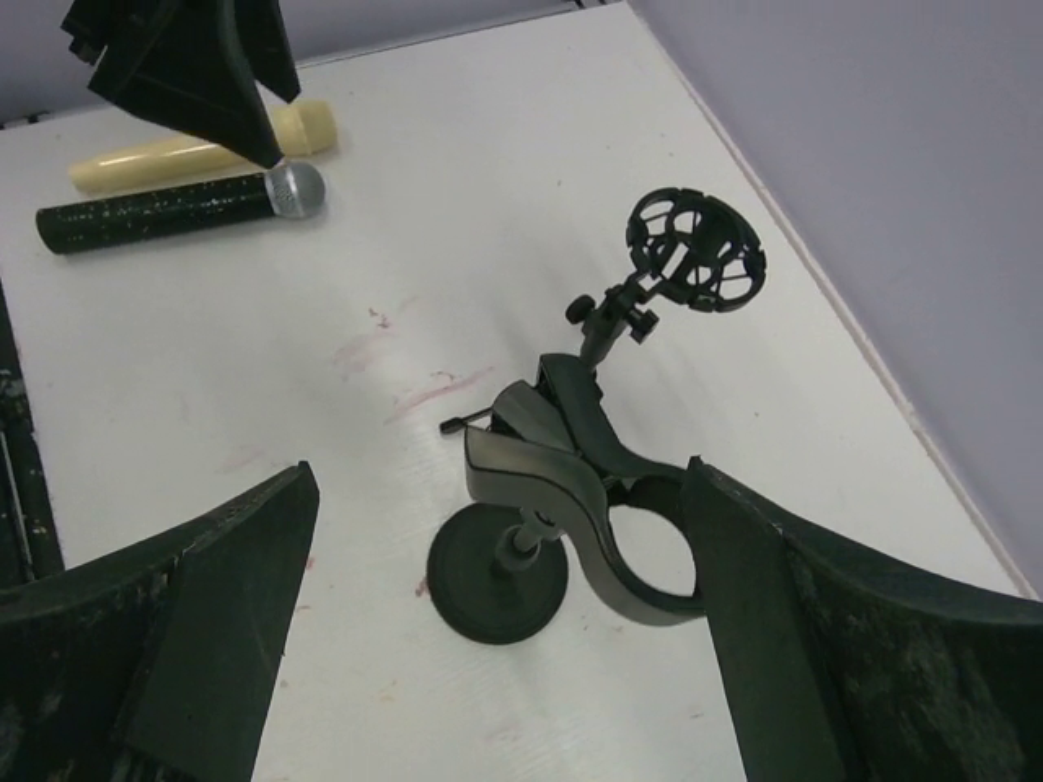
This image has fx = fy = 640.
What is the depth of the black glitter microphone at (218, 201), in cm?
51.8
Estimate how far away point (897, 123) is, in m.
0.532
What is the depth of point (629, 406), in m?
0.569
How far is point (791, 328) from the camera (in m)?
0.624
